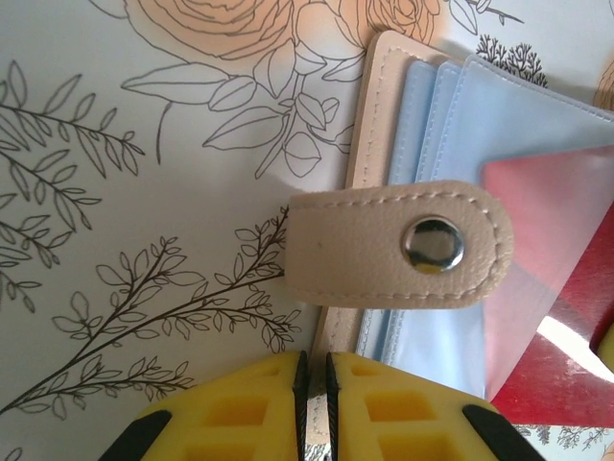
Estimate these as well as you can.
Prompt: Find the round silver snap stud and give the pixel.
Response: (434, 243)

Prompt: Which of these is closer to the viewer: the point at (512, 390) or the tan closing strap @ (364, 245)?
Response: the tan closing strap @ (364, 245)

